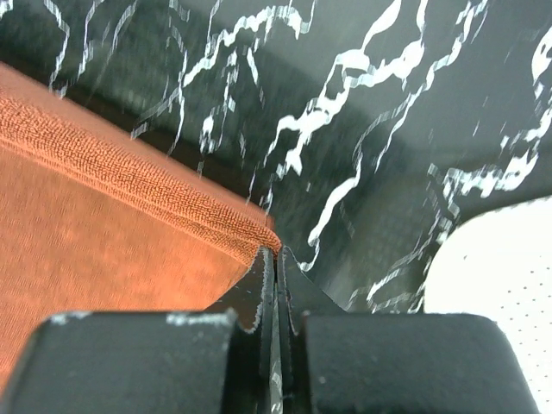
Q: The spot at (323, 183) closer than 10 centimetres to the lens? (Y/N)
A: N
Q: What distance is there between the spot at (296, 275) and the spot at (272, 34)? Roughly is fine. Say it as you would aloud.
A: sixteen centimetres
Q: Which of the spot at (296, 275) and the spot at (524, 291) is the camera farther from?
A: the spot at (524, 291)
